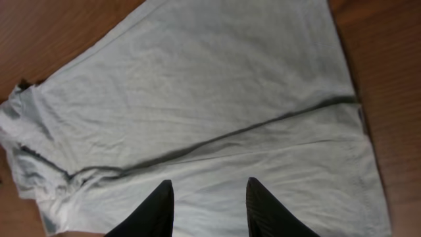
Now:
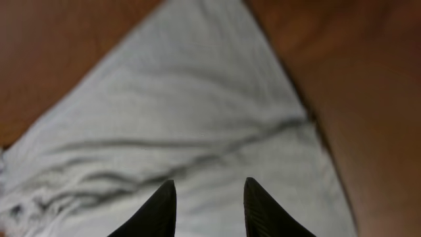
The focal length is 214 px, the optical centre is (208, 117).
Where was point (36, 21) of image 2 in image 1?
out of view
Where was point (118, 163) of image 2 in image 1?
[138, 137]
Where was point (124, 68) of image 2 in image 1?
[147, 36]
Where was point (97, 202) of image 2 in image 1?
[118, 174]
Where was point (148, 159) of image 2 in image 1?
[170, 134]
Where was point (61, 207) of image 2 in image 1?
[85, 179]
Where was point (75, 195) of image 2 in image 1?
[97, 169]
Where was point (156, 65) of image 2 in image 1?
[180, 32]
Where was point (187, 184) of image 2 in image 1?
[209, 161]
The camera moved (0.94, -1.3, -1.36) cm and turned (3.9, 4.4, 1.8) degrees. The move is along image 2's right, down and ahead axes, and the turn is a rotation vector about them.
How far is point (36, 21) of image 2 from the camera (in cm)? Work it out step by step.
Same point in image 1: out of view, so can't triangulate
Estimated depth ≈ 26.1 cm
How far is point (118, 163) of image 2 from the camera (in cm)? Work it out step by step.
Same point in image 1: (138, 137)
Lens distortion: small
Corrected for the turn = (138, 137) rotated by (-3.9, -4.4, -1.8) degrees = (119, 155)
Disparity in y = 155 − 163 = -8 px, too small to triangulate
Estimated depth ≈ 29.7 cm
